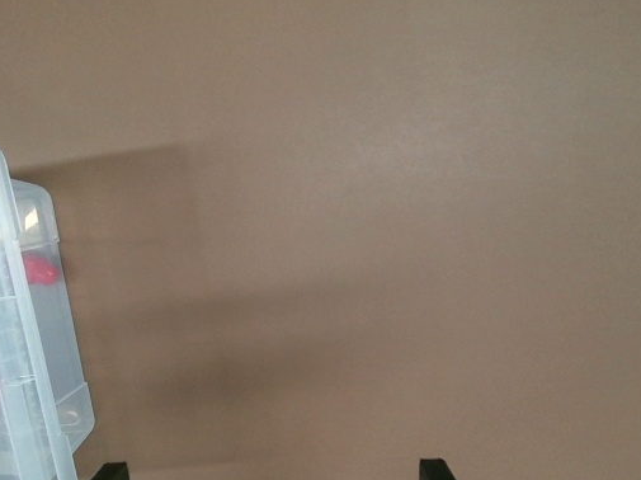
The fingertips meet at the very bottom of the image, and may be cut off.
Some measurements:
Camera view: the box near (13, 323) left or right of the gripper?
I'd say left.
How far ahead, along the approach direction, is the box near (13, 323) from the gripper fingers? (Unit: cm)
Looks like 27.9 centimetres.
